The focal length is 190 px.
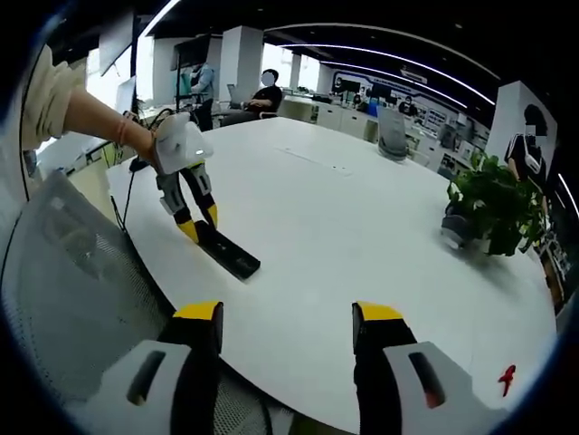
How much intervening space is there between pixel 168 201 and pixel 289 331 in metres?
0.250

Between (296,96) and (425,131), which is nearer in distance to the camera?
(425,131)

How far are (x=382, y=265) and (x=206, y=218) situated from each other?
0.334 m

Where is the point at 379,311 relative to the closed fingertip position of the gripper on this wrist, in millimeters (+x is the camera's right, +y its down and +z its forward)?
(41, -1, -37)

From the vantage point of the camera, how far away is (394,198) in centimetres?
51.5

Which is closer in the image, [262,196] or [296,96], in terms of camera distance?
[262,196]

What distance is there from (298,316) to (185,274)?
0.183 metres

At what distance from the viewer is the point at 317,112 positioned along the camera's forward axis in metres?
2.790

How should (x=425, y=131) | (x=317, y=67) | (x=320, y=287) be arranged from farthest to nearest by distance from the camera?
(x=317, y=67), (x=425, y=131), (x=320, y=287)

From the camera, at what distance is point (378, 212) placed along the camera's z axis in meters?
0.445

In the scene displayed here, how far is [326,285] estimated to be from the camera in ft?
0.910

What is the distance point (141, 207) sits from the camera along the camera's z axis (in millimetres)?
366

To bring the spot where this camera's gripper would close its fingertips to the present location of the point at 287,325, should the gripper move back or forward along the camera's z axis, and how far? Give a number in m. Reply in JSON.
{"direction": "forward", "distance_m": 0.094}

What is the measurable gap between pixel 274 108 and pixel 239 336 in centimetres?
251.9

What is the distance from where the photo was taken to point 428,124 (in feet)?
11.951

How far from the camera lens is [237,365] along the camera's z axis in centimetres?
17.0

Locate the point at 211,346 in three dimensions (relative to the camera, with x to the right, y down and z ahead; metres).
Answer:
(-0.039, 0.065, 0.074)

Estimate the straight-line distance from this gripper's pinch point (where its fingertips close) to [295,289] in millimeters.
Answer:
149

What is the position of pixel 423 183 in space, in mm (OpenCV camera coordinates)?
(583, -145, 659)

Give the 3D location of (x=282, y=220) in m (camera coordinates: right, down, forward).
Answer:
(-0.011, 0.007, 0.383)

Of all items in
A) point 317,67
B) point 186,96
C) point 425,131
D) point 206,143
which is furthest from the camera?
point 317,67

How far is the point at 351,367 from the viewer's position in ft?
0.579

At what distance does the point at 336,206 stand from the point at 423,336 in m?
0.342

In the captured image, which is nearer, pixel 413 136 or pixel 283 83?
pixel 413 136

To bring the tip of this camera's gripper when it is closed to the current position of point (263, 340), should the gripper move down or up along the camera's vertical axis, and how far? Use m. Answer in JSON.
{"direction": "down", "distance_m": 0.099}

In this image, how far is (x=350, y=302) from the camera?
25.6 centimetres

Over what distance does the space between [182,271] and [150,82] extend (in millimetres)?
4373
